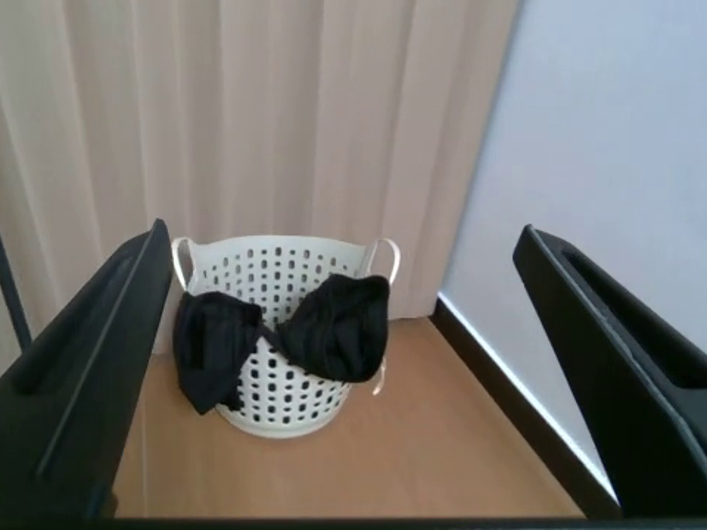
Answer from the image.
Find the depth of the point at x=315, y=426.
102.7 centimetres
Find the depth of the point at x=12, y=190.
83.7 centimetres
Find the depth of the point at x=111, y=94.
83.7 centimetres
